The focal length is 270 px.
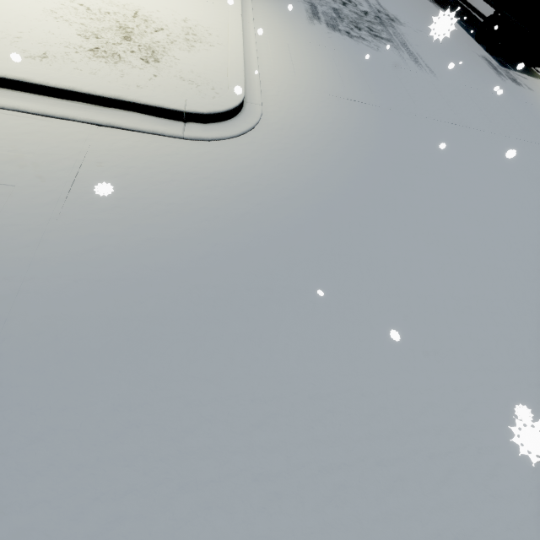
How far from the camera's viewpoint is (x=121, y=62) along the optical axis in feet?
16.0

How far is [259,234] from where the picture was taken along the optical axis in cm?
391

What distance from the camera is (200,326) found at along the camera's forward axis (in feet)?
9.94

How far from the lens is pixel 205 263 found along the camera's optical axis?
11.3ft

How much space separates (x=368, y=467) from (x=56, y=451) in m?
2.83

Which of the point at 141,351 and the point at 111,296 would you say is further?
the point at 111,296

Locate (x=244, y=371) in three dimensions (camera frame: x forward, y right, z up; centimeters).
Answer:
(290, -28, -109)

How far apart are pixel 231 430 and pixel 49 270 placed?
2591mm

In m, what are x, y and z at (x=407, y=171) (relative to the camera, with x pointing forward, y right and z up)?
(5.77, 2.93, 2.10)

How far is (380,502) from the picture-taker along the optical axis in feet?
8.48

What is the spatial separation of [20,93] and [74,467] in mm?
5221

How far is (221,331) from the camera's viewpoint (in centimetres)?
307

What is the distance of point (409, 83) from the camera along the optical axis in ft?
27.9

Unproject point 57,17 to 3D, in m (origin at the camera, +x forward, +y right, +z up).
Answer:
(5.16, -4.06, 4.83)

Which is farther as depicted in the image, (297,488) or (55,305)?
(55,305)

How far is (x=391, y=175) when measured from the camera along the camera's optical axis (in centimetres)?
555

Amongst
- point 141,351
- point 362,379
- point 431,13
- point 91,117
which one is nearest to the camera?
point 141,351

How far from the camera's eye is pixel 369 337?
11.4 ft

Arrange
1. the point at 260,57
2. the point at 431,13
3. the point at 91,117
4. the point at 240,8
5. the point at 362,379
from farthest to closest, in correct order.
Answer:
1. the point at 431,13
2. the point at 240,8
3. the point at 260,57
4. the point at 91,117
5. the point at 362,379

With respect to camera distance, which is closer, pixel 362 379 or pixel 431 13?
pixel 362 379

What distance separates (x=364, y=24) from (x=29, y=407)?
14.9 m

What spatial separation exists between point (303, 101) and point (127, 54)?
3642 mm

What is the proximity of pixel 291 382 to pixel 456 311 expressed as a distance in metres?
2.85
